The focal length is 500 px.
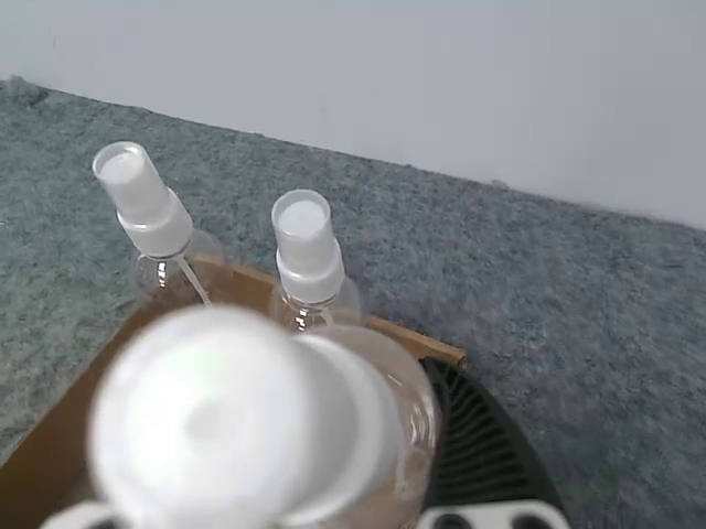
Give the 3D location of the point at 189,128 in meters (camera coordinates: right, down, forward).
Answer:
(-0.145, -0.114, 0.416)

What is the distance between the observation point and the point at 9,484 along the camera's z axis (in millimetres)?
202

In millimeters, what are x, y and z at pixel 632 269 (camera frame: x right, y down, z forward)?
(181, 3, 337)

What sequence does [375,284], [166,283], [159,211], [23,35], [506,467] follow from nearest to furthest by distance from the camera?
[506,467]
[159,211]
[166,283]
[375,284]
[23,35]

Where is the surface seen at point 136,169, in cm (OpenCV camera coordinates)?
(-7.5, -3.2, 16.4)

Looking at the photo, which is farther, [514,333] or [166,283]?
[514,333]

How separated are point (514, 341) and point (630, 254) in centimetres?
11.8

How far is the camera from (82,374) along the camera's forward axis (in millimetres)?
222

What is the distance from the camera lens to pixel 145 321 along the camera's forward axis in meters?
0.249

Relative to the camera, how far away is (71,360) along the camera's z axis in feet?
0.920

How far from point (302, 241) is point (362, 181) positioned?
241mm

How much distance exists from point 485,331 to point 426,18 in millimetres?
195

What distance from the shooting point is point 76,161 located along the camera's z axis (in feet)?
1.257

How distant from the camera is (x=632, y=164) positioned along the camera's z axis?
344mm

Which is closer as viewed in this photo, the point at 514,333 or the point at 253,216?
the point at 514,333

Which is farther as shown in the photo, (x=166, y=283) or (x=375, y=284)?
(x=375, y=284)

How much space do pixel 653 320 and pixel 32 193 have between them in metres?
0.433

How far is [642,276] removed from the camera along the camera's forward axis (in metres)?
0.334

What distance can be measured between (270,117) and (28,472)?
28.7 centimetres

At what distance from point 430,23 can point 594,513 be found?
285 mm

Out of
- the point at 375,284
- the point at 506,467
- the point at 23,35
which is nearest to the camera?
the point at 506,467

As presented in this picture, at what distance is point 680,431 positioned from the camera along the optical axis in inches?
10.57

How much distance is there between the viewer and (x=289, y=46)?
345 millimetres
